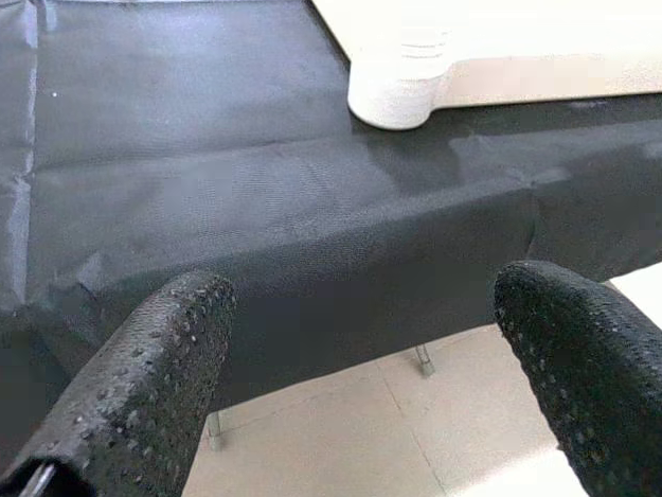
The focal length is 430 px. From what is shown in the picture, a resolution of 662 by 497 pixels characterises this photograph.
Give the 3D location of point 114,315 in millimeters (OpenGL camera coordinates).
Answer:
(-89, -28, -176)

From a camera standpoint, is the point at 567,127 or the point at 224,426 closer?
the point at 567,127

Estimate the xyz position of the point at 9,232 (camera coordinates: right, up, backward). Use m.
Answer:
(-0.139, 0.007, -0.185)

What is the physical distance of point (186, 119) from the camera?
0.25 m

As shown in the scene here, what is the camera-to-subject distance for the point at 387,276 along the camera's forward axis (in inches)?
8.78

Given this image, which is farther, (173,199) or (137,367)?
(173,199)

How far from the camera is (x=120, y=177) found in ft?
0.70

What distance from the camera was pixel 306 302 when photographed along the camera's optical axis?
212mm

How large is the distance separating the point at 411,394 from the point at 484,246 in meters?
0.74

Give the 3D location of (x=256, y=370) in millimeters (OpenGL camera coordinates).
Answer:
(-39, -65, -226)

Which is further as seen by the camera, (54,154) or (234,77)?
(234,77)

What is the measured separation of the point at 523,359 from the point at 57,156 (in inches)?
9.09

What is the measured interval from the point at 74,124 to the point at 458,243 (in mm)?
220

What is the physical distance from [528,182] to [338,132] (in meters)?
0.12

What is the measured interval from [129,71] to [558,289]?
28.4 cm

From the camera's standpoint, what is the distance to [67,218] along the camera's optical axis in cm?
19.3

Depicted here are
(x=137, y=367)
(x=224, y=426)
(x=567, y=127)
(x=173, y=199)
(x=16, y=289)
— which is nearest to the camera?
(x=137, y=367)

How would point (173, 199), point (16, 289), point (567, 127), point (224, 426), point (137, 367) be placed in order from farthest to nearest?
point (224, 426) > point (567, 127) > point (173, 199) > point (16, 289) > point (137, 367)

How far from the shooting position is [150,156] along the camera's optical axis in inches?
8.83

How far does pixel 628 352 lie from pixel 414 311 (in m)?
0.18

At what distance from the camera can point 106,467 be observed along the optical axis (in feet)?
0.17

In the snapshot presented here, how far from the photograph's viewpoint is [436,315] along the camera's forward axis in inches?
10.19

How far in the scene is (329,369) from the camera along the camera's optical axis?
25.1 cm
